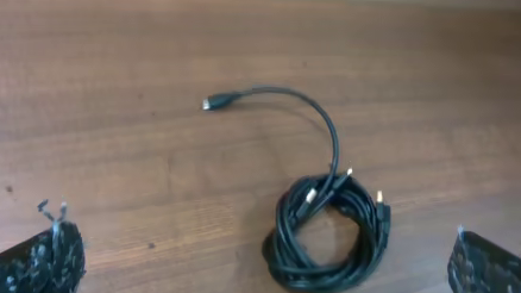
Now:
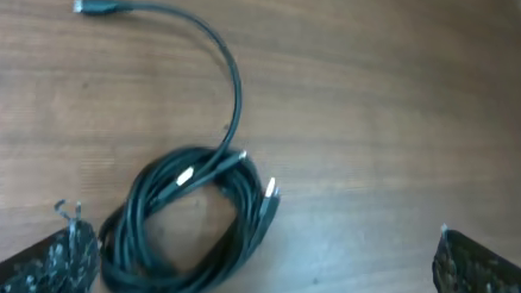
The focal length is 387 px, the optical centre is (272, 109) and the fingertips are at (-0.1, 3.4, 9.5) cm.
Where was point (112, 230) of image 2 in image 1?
[271, 244]
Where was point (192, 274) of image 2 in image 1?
[339, 264]
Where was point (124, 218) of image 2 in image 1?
[277, 234]
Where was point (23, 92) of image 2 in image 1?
[187, 165]
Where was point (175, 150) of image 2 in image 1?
[297, 181]
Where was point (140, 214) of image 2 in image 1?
[289, 225]
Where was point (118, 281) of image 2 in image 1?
[286, 273]
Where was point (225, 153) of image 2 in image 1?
[335, 175]
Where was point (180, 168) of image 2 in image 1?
[306, 192]
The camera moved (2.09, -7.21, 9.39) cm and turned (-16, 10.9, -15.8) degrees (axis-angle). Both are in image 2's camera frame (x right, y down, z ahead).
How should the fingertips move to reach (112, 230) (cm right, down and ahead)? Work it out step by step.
Same point in image 1: (271, 244)
Lens distortion: small
With the camera's turn undone = (271, 244) rotated by (16, -10.9, 15.8) degrees = (178, 119)
Parallax in y = 119 - 230 = -111 px
Pixels from centre = 119 - 109 = 10 px
Depth = (focal length · move down - pixels from centre · move ahead) / parallax = (387 · (-7.21) - 10 · 9.39) / (-111) = (-2790.27 - 93.9) / (-111) = -2884.17 / (-111) = 26.0 cm
Right of the camera = (x - centre x) · depth / focal length = (112 - 272) · 26.0 / 387 = -10.7 cm
Down from the camera = (y - centre y) · depth / focal length = (230 - 109) · 26.0 / 387 = 8.1 cm
Offset = (right, down, depth) - fingertips = (-10.7, 8.1, 26.0) - (-0.1, 3.4, 9.5) = (-10.6, 4.7, 16.5) cm
If I closed now, would that point be between the fingertips? no
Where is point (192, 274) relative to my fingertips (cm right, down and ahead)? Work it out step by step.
Same point in image 1: (339, 264)
Lens distortion: small
With the camera's turn undone = (339, 264) rotated by (16, -10.9, 15.8) degrees = (236, 150)
Parallax in y = 150 - 274 = -124 px
Pixels from centre = 150 - 109 = 41 px
Depth = (focal length · move down - pixels from centre · move ahead) / parallax = (387 · (-7.21) - 41 · 9.39) / (-124) = (-2790.27 - 384.99) / (-124) = -3175.26 / (-124) = 25.6 cm
Right of the camera = (x - centre x) · depth / focal length = (192 - 272) · 25.6 / 387 = -5.3 cm
Down from the camera = (y - centre y) · depth / focal length = (274 - 109) · 25.6 / 387 = 10.9 cm
Offset = (right, down, depth) - fingertips = (-5.3, 10.9, 25.6) - (-0.1, 3.4, 9.5) = (-5.2, 7.5, 16.1) cm
If I closed now, would that point be between the fingertips? no
